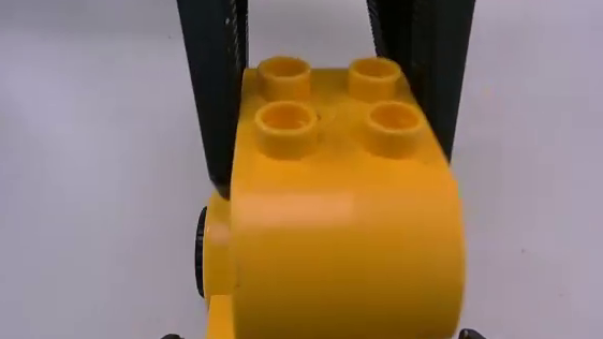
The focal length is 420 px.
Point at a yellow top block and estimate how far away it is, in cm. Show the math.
Position in the image: (347, 230)
Opposite edges: (231, 203), (457, 196)
Apparent size = √((457 − 231)² + (203 − 196)²) = 226 px
Real size ≈ 3.2 cm
Distance = focal length × real size / apparent size = 420 × 3.2 / 226 = 5.9 cm
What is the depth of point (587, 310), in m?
0.128
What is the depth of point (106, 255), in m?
0.136
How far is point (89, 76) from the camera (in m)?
0.214
